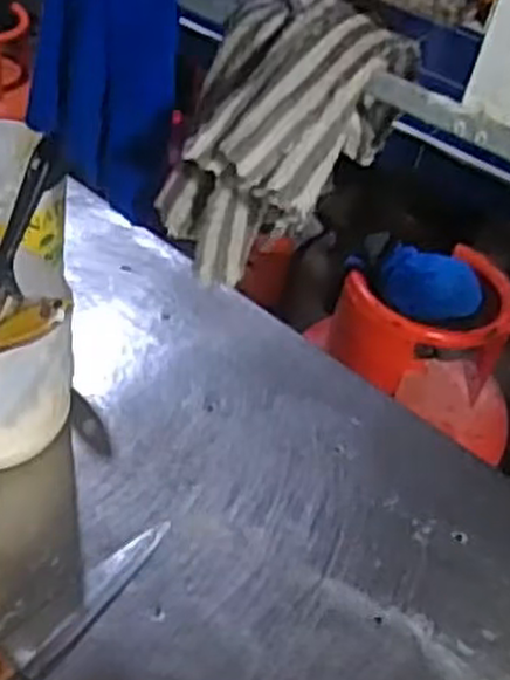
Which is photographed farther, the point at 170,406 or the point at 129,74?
the point at 170,406

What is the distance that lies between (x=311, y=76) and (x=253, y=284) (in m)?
1.622

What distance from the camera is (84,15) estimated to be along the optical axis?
60.4cm

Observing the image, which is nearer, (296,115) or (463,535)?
(296,115)

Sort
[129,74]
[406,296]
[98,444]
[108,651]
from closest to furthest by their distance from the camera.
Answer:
1. [129,74]
2. [108,651]
3. [98,444]
4. [406,296]

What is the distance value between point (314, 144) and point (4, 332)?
1.153ft

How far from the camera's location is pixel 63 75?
2.109ft

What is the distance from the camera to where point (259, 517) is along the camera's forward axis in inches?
31.11

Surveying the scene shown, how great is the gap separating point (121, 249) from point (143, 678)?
1.658 ft

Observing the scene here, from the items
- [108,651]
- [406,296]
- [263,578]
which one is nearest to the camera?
[108,651]

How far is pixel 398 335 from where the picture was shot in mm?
1026

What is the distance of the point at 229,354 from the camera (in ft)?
3.034

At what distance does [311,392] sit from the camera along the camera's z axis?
90.5cm

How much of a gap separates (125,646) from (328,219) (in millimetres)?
1435

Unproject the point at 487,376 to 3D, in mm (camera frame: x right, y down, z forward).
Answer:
(287, 47, 1159)

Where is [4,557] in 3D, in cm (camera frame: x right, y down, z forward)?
(-20.8, 18.0, 72.2)

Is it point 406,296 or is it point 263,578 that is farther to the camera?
point 406,296

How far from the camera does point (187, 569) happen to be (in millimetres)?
738

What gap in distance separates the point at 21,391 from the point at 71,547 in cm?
13.8

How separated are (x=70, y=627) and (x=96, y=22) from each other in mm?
437

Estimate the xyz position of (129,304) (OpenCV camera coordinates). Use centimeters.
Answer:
(-13.4, -3.7, 95.9)

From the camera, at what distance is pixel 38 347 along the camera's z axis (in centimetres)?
70.0

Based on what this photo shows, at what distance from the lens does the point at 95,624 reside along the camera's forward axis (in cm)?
68.3
